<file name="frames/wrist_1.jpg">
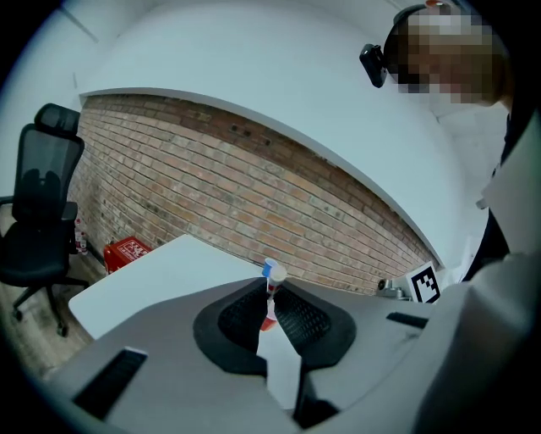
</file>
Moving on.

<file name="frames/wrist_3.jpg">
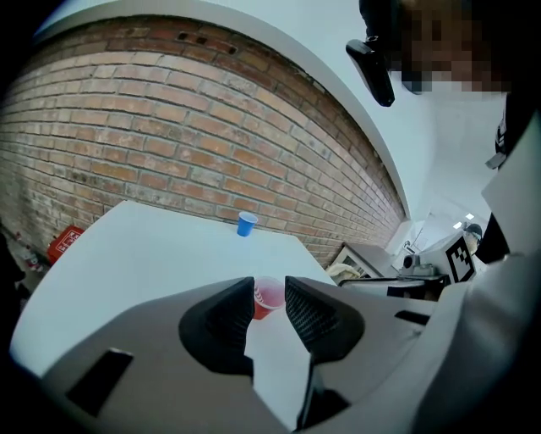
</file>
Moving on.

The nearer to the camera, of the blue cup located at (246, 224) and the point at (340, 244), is the blue cup located at (246, 224).
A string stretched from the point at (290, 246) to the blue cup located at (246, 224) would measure 247 millimeters.
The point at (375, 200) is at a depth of 984 millimeters.
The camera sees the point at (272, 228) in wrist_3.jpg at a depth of 672 millimeters.
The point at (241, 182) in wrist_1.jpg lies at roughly 658 millimeters from the camera.
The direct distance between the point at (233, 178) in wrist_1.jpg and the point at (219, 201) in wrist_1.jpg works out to 141 millimeters.
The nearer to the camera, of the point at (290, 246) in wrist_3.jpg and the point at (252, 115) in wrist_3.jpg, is the point at (252, 115) in wrist_3.jpg.
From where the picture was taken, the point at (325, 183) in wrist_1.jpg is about 698 millimeters away.
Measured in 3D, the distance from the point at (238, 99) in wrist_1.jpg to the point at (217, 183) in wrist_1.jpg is 435 millimeters.
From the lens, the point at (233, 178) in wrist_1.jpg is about 651 millimeters away.
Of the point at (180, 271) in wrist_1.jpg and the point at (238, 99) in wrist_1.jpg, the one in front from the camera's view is the point at (180, 271) in wrist_1.jpg.
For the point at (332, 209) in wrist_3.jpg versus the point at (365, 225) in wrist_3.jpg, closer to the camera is the point at (332, 209) in wrist_3.jpg.
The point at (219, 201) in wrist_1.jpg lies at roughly 662 millimeters from the camera.
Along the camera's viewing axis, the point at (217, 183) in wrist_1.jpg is 648 millimeters out.
